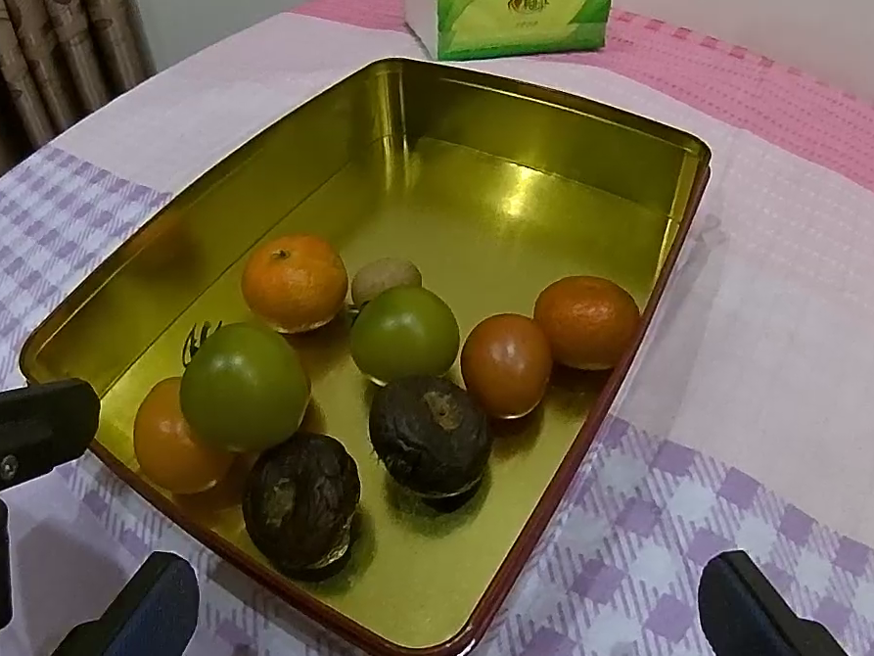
Scanning upward from the bottom edge of the image, which of the green tissue pack or the red-orange tomato @ (504, 363) do you hit first? The red-orange tomato
Which direction should the green tissue pack be pushed, away from the camera or toward the camera, so it ends up the same distance from the lens as the red-orange tomato @ (504, 363)? Toward the camera
